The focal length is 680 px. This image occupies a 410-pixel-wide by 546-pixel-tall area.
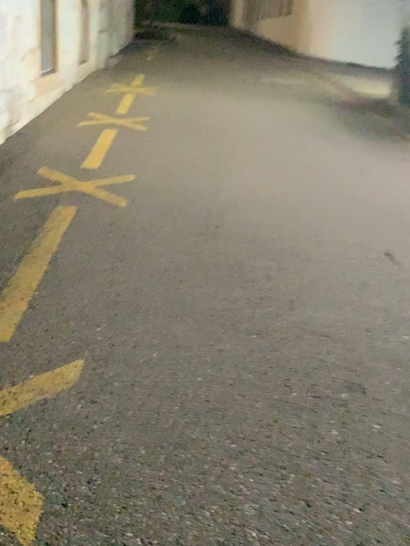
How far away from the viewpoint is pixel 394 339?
128 inches

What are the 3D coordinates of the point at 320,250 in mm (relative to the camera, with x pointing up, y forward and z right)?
(146, 4319, 738)

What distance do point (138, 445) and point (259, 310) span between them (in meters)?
1.26

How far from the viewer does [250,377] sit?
2.81m

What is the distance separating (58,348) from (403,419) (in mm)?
1413

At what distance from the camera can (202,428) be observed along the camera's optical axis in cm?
245

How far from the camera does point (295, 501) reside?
6.97ft

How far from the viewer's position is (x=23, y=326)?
9.98 feet

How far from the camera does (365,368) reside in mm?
2961

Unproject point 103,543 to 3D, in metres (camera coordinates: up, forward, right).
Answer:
(-0.74, 1.91, -0.28)

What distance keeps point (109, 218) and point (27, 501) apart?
271 centimetres

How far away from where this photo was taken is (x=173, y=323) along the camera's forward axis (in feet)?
10.5

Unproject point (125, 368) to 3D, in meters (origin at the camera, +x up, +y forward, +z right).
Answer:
(-0.39, 2.80, -0.32)

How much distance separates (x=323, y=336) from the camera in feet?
10.6

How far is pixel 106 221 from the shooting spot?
4.46 meters
